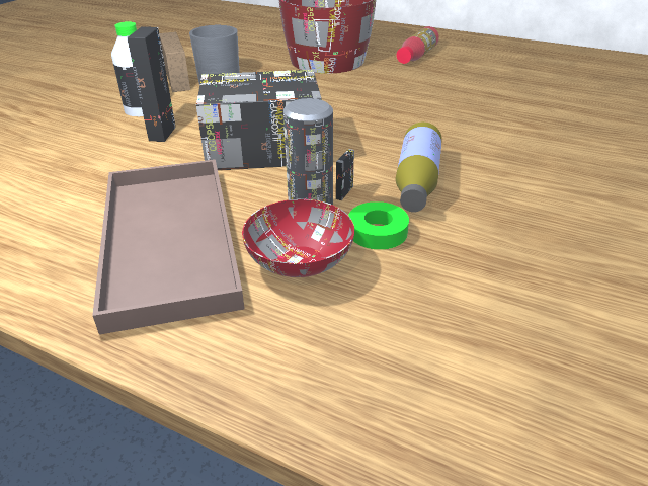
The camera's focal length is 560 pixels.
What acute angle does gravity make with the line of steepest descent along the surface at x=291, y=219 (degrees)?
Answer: 36
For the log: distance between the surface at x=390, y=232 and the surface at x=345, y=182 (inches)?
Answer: 4
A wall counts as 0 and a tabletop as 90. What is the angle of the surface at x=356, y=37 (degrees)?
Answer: 9
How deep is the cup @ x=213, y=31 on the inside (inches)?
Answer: 3
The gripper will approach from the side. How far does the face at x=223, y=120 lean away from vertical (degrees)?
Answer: 0
